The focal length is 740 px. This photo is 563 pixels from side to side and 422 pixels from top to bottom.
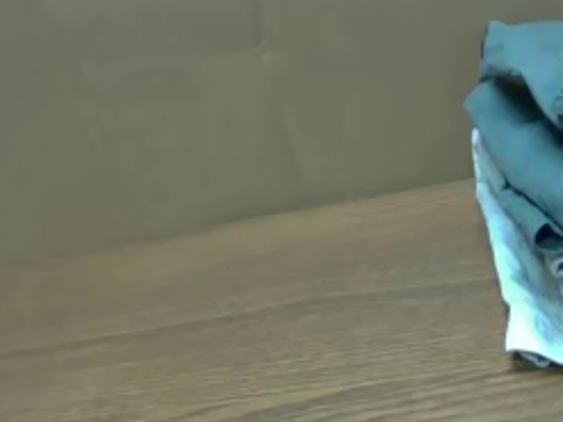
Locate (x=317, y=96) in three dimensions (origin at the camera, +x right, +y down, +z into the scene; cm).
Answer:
(3.1, -9.4, 61.4)

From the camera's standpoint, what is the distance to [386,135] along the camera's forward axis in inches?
24.49

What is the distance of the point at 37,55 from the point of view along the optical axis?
24.36 inches

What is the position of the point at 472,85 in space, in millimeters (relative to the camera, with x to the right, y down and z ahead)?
(157, -102, 596)

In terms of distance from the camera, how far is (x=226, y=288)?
0.556 meters

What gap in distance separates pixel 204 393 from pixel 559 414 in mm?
204

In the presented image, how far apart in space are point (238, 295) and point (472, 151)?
236 mm

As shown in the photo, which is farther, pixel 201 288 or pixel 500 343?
pixel 201 288

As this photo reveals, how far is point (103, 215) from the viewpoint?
0.682m

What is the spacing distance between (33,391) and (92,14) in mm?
293

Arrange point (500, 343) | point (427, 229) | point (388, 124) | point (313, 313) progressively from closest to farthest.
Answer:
1. point (500, 343)
2. point (313, 313)
3. point (427, 229)
4. point (388, 124)

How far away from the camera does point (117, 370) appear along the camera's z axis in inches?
19.36

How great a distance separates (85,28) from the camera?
60.4cm

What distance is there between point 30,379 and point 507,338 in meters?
0.317

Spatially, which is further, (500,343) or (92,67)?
(92,67)

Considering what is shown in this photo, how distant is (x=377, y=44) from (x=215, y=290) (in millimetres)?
232

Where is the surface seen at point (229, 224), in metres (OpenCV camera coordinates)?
(-0.045, 0.012, 0.664)

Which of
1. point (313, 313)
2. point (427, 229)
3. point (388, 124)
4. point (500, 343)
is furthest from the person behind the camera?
point (388, 124)

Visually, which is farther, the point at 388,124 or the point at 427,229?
the point at 388,124

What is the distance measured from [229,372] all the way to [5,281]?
1.028 feet

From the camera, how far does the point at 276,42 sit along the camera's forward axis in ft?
1.958

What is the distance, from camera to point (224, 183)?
2.151ft

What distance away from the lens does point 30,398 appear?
1.599 feet
